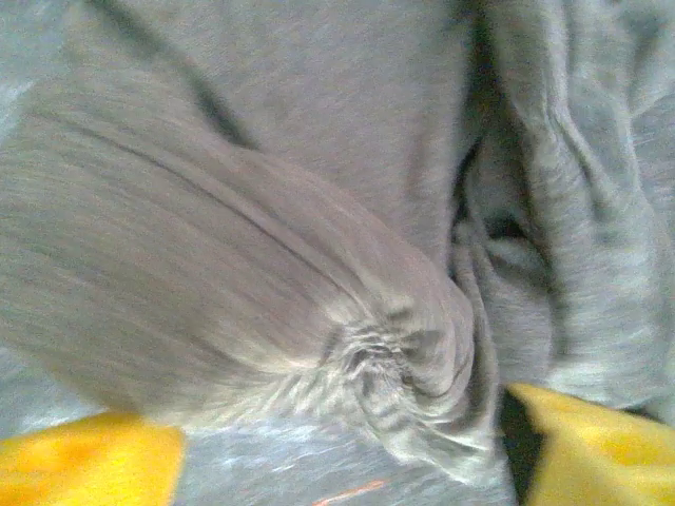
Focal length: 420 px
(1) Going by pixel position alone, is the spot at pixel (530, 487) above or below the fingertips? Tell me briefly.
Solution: The spot at pixel (530, 487) appears below the fingertips in the picture.
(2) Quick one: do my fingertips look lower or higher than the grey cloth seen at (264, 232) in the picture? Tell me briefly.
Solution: The fingertips are lower in the picture.
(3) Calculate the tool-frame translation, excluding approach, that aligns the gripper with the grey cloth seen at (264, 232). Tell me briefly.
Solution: Jog 2.4 centimetres left and 2.0 centimetres up.
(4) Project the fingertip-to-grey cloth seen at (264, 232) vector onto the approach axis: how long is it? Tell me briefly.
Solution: 5.5 centimetres ahead.
